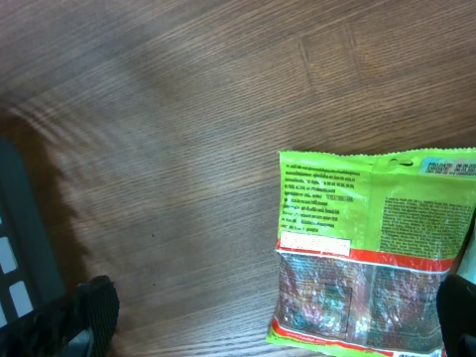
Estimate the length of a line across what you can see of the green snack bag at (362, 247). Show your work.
True size ≈ 12.3 cm
Opposite edges: (277, 241), (457, 254)
Size in pixels = √((457 - 277)² + (254 - 241)²) = 180 px
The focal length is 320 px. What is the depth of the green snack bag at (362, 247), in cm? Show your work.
Distance = focal length · true size / size in pixels = 320 · 12.3 / 180 = 21.9 cm
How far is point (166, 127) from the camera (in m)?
0.264
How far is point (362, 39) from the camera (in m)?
0.235
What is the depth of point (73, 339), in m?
0.078
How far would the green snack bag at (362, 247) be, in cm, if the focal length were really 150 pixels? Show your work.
Distance = focal length · true size / size in pixels = 150 · 12.3 / 180 = 10.2 cm
